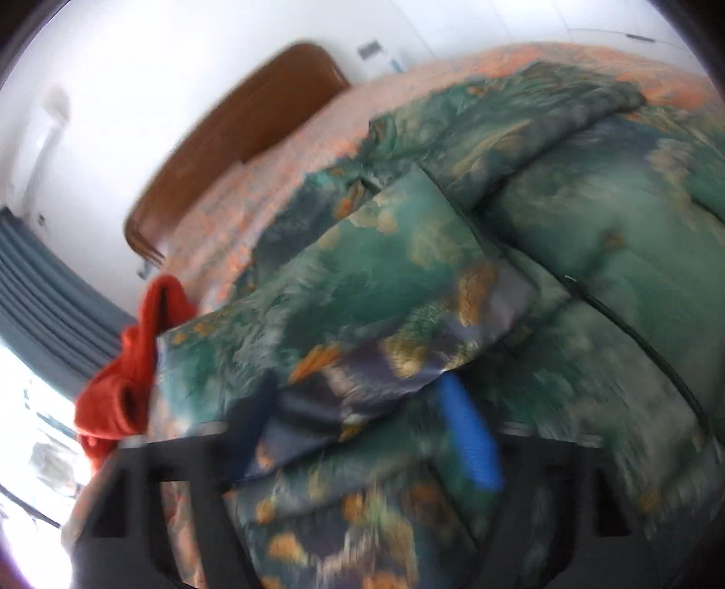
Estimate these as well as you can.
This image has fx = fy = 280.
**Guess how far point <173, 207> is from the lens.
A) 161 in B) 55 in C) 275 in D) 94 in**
B

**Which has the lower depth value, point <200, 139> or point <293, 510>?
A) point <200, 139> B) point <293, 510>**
B

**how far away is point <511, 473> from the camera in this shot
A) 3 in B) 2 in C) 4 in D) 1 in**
B

